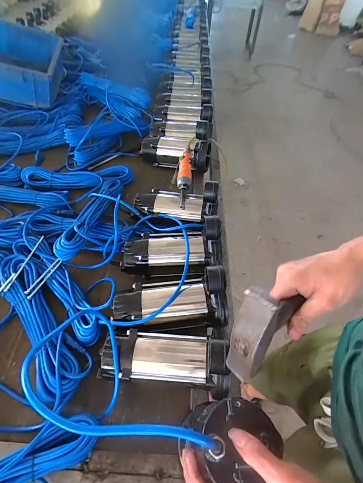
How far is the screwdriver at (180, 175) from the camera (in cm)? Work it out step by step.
Edge pixels: (187, 148), (182, 209)
Real span parallel to the image plane: about 18.2 cm
Span in pixels = sqrt((187 - 182)^2 + (209 - 148)^2) = 61 px
Focal length: about 260 px
Depth = focal length * real span / span in pixels = 260 * 18.2 / 61 = 77.6 cm
